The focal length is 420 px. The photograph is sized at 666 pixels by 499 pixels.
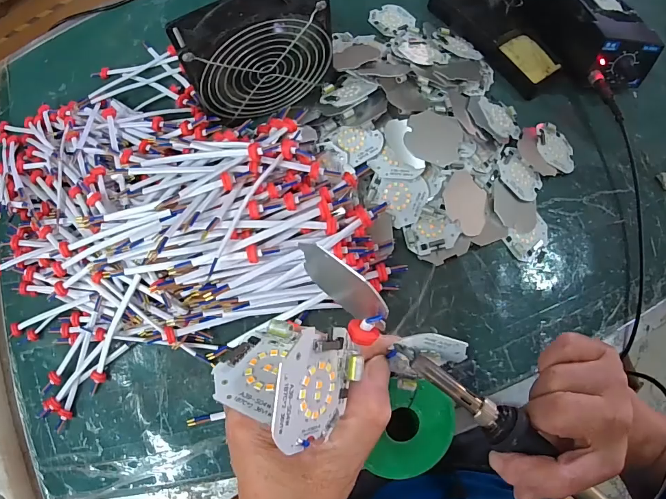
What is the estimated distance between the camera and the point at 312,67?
337 mm

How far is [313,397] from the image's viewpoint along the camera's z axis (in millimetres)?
149

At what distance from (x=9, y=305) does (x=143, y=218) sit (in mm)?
194

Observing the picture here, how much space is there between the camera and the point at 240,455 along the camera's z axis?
17.0 cm

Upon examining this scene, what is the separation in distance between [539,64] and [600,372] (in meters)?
0.333

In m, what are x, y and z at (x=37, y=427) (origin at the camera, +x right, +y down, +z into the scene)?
(-0.267, 0.165, 0.292)

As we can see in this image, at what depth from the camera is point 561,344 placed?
7.64 inches

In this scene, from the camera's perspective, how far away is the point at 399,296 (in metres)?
0.335

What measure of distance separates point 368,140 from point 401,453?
0.237 metres

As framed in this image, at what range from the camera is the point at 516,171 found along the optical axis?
1.163 feet

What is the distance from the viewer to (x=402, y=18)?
1.349 feet

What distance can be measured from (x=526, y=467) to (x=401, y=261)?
0.651 feet

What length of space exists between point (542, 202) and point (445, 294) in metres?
0.135

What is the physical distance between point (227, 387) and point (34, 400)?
0.917 feet

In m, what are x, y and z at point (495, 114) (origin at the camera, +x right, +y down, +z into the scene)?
(0.158, -0.126, 0.363)

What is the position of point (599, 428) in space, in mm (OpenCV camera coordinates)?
(141, 83, 168)

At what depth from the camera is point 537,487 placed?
0.530 feet

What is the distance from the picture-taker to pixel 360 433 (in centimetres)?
16.8
